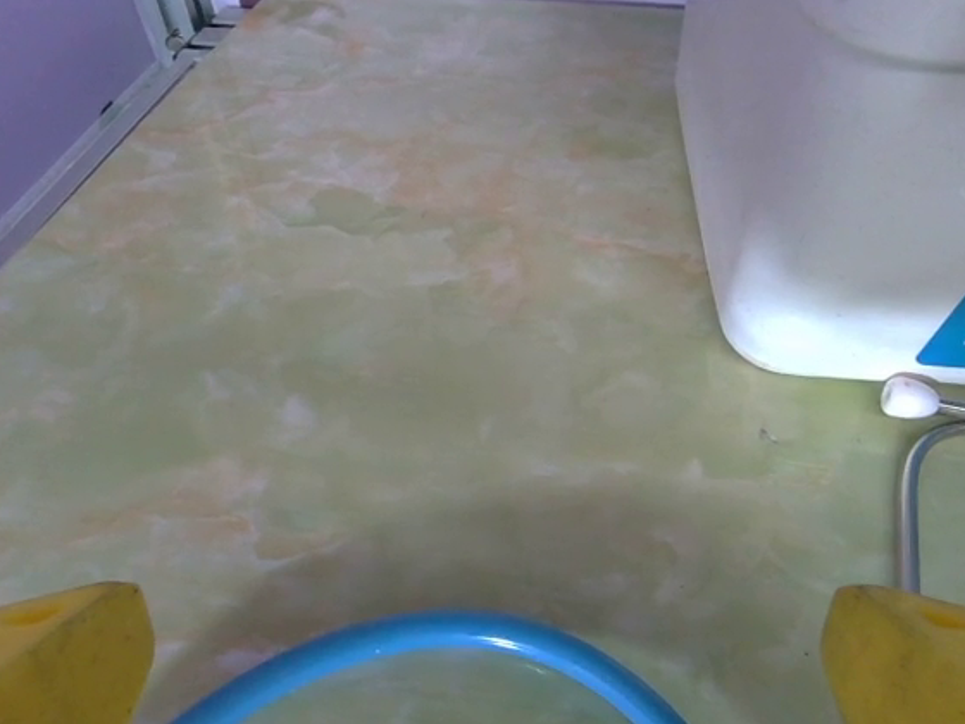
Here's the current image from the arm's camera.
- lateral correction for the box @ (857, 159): right
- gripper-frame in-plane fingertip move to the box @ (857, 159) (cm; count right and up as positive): (8, 4)
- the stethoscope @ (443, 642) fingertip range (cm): 7
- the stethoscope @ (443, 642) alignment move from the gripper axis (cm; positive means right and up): (-1, -6)
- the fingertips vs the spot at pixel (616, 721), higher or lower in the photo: higher
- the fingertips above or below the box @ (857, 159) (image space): below
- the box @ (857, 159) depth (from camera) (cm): 14
